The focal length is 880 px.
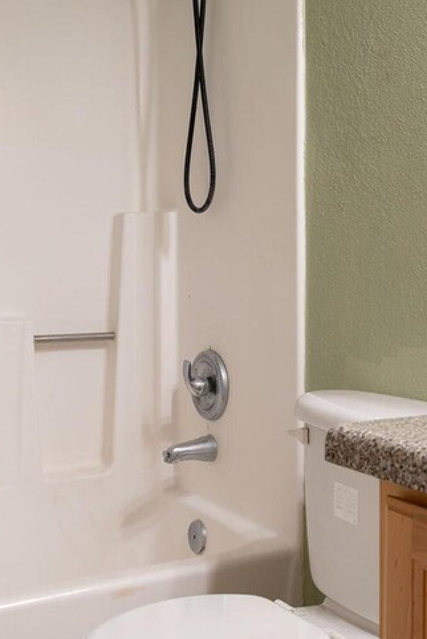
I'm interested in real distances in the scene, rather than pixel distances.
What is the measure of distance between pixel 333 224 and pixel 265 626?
2.83 ft

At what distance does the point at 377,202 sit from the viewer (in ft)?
5.84

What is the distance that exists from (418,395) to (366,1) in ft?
2.65

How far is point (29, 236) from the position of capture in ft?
8.00

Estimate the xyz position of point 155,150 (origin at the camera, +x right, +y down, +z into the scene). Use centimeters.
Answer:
(-17, -51, 263)

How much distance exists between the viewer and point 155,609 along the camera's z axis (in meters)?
1.50

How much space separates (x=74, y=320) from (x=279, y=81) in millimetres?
913

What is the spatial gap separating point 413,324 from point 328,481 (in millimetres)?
341

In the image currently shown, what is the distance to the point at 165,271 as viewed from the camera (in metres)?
2.57

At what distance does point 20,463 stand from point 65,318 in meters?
0.42

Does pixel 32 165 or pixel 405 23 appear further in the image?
pixel 32 165

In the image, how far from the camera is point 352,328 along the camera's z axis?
1865 millimetres

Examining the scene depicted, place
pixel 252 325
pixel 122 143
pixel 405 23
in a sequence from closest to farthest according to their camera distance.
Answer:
1. pixel 405 23
2. pixel 252 325
3. pixel 122 143

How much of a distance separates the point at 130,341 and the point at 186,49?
84 cm

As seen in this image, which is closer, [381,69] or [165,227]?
[381,69]

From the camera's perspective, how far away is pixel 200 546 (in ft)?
7.46

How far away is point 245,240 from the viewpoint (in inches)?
86.6

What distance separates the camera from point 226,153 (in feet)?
7.46

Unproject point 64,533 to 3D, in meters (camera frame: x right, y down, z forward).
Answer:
(-0.40, 0.57, 2.39)

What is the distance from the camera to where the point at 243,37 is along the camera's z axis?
2185 mm

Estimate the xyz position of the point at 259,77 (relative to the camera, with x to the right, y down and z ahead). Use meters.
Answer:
(0.11, -0.59, 2.12)

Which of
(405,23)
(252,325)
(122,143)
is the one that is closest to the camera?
(405,23)

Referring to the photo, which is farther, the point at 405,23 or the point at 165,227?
the point at 165,227
